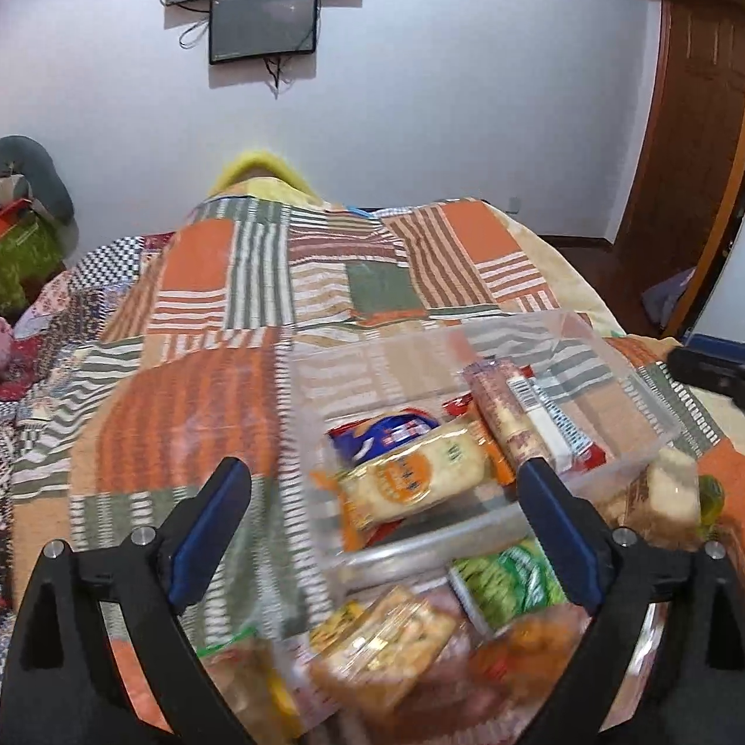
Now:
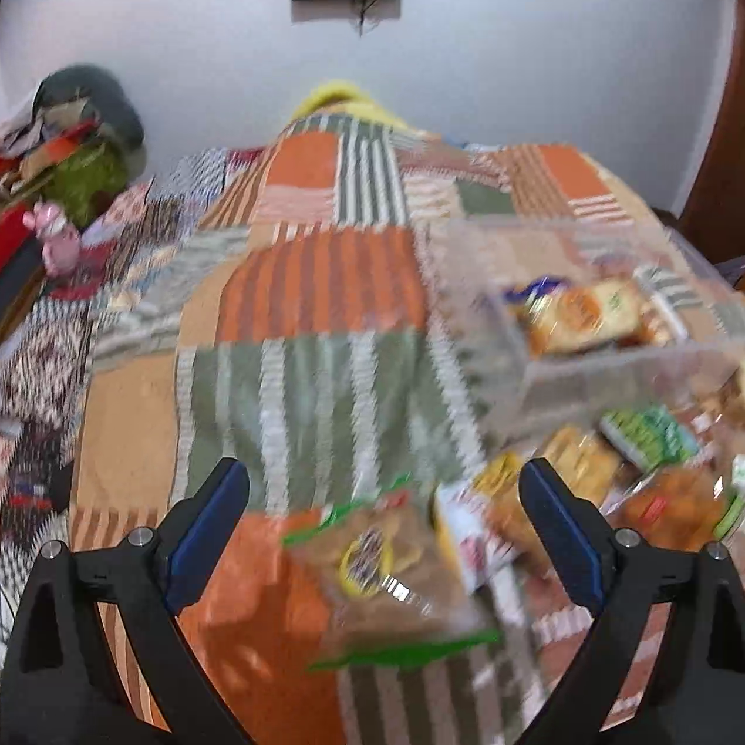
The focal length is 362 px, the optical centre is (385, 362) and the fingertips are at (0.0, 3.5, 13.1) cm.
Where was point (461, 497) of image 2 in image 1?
[298, 649]
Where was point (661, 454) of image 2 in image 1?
[521, 603]
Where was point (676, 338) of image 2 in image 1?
[555, 459]
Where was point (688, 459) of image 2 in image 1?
[554, 608]
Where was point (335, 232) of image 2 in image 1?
[214, 347]
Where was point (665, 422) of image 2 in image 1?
[529, 567]
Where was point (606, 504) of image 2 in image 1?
[439, 665]
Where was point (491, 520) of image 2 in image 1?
[317, 676]
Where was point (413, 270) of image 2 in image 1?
[273, 398]
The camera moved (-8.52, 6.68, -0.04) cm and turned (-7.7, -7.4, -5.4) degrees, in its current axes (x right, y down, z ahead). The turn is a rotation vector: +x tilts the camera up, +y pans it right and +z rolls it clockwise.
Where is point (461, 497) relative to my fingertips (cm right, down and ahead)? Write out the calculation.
Match in image 1: (298, 649)
Lens distortion: too large to triangulate
Estimated depth ≈ 17.9 cm
Right of the camera ≈ 4.0 cm
Down from the camera ≈ 7.1 cm
From the fingertips = (right, down, depth) - fingertips = (4.0, 7.1, 17.9) - (0.0, 3.5, 13.1) = (4.0, 3.6, 4.8) cm
Is that point where the fingertips would close? no
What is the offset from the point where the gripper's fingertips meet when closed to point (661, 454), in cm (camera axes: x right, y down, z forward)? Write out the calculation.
Match in image 1: (521, 603)
Lens distortion: too large to triangulate
Estimated depth ≈ 16.4 cm
Right of the camera ≈ 16.5 cm
Down from the camera ≈ 5.5 cm
From the fingertips = (right, down, depth) - fingertips = (16.5, 5.5, 16.4) - (0.0, 3.5, 13.1) = (16.5, 2.0, 3.3) cm
Is that point where the fingertips would close? no
